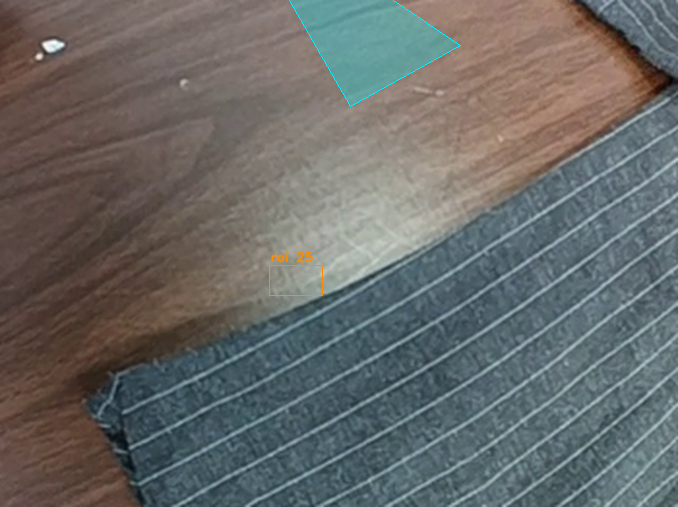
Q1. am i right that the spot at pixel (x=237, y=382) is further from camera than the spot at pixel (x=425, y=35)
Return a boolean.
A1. False

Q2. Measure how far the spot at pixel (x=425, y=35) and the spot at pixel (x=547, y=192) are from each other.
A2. About 7.5 centimeters.

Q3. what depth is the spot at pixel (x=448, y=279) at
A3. About 22.3 centimeters.

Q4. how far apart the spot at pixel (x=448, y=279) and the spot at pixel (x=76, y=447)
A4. About 13.9 centimeters.

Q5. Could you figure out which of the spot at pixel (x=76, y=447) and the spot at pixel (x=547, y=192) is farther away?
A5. The spot at pixel (x=547, y=192).

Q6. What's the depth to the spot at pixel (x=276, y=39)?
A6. About 23.2 centimeters.

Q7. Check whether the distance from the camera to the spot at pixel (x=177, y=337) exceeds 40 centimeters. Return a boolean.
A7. False

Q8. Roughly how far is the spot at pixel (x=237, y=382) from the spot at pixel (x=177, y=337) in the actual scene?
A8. About 2.6 centimeters.

